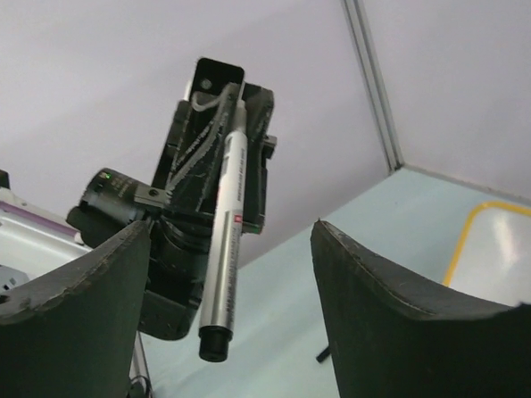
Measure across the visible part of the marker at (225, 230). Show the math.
Actual size ≈ 1.0 cm
Endpoints: (213, 229), (241, 232)
Apparent size = √((241 - 213)² + (232 - 229)²) = 28 px
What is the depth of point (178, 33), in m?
0.730
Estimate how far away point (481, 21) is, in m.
0.601
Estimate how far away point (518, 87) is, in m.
0.602
